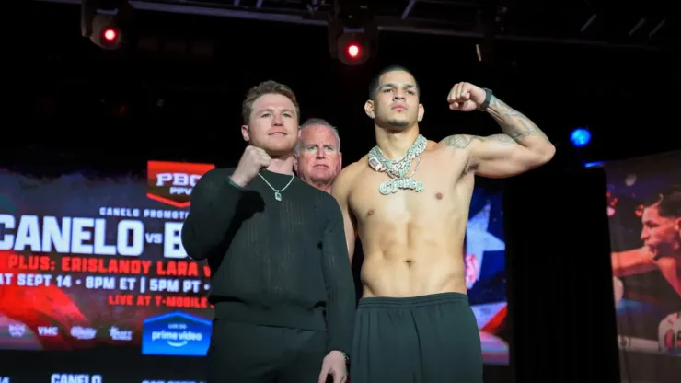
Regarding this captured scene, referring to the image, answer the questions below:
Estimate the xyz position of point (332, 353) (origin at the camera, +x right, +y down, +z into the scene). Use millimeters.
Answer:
(-27, 549, 2943)

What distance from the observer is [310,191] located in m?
3.15

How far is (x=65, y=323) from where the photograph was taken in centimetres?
715

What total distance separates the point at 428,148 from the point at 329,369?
1.31 m

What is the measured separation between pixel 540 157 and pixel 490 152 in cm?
22

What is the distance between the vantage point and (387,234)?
3.66 meters

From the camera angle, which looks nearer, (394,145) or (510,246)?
(394,145)

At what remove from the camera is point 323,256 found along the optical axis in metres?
3.08

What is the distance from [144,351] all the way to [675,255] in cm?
451

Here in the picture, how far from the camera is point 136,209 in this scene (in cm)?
738

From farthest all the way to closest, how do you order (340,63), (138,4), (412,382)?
(340,63), (138,4), (412,382)

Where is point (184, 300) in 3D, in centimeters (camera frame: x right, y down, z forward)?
(-132, 93, 734)

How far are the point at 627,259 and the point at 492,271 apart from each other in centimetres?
117

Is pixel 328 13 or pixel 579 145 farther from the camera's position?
pixel 579 145

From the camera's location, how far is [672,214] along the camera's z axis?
7.25 m

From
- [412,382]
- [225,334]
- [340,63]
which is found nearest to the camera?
[225,334]

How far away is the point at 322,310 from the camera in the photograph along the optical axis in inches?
118

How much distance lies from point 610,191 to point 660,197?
0.52 meters

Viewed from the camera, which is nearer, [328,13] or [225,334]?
[225,334]

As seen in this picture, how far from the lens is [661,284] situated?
7309 millimetres

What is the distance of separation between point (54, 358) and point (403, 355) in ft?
14.8

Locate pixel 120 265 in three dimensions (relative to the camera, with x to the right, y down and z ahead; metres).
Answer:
(-1.86, 0.62, 7.29)

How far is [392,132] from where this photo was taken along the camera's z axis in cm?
384
